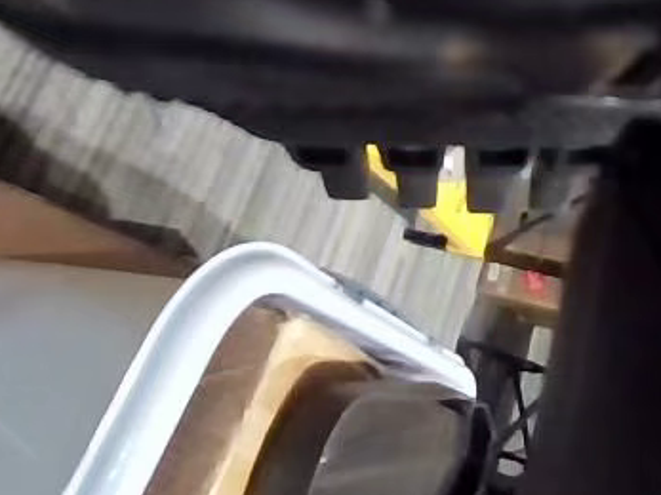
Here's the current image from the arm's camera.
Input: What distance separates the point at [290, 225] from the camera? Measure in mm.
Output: Depth: 1155 mm.
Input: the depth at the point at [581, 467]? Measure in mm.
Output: 48 mm or so.
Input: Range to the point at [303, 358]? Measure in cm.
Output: Its depth is about 36.8 cm.
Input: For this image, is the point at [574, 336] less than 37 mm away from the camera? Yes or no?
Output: No.
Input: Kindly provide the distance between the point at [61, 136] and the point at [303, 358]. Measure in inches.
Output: Straight line: 23.1 in.
